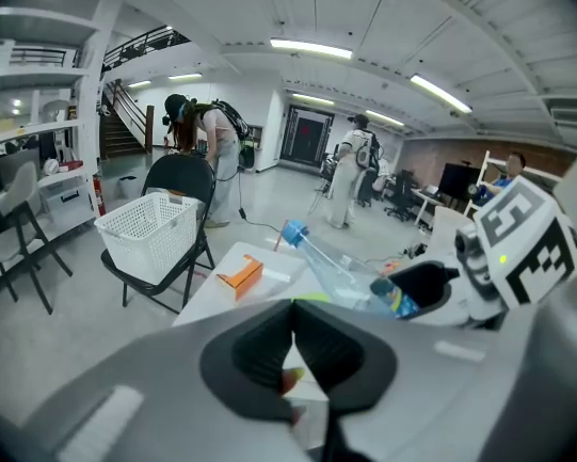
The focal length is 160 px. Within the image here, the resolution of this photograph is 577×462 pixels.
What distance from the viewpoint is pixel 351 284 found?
0.498 ft

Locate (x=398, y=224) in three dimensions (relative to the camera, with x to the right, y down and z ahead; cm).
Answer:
(232.4, -10.8, 301.7)

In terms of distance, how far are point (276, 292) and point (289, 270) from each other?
13.6 cm

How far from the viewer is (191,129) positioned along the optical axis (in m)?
1.096

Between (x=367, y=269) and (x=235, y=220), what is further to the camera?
(x=235, y=220)

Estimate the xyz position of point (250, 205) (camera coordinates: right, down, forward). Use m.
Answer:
(-0.557, -0.369, 2.274)

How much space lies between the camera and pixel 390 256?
181.4 cm

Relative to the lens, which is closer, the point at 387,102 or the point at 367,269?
the point at 367,269

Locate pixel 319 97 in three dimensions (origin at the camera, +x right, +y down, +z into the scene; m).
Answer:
(0.896, -3.844, 3.726)

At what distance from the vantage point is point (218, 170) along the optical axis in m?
1.415

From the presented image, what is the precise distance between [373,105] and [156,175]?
17.955 feet

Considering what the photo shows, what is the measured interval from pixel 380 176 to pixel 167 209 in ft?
12.292

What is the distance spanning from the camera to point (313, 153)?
18.402ft

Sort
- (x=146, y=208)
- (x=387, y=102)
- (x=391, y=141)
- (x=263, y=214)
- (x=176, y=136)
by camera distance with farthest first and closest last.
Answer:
(x=391, y=141), (x=387, y=102), (x=263, y=214), (x=176, y=136), (x=146, y=208)

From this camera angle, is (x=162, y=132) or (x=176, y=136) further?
(x=162, y=132)

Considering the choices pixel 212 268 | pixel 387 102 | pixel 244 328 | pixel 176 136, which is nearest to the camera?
pixel 244 328

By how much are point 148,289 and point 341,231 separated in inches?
84.05

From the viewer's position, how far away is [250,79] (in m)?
3.113

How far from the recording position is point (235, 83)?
3180 mm

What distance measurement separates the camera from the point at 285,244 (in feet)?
5.294

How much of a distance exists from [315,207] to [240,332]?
2.791 meters

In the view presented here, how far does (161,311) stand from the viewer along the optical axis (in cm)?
74.7

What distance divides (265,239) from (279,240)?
15.2 centimetres
